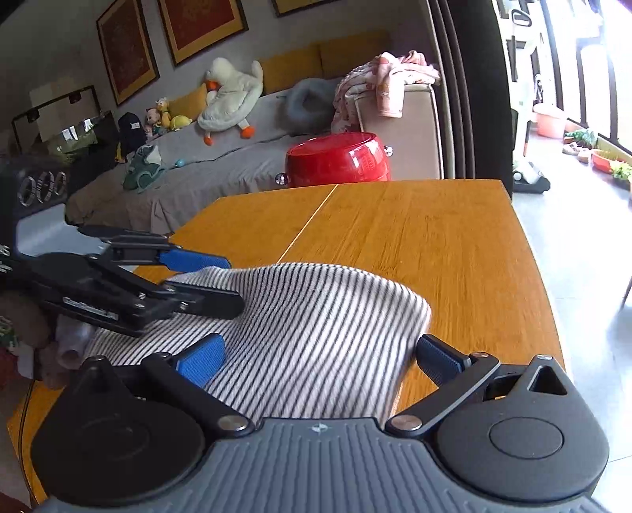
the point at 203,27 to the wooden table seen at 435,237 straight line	222 centimeters
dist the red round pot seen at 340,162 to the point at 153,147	197 centimeters
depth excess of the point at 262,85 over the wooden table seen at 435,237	122 centimeters
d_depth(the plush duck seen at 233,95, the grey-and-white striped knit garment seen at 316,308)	140 centimeters
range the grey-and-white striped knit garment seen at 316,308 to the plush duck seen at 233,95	184 centimeters
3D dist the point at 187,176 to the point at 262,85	72 centimeters
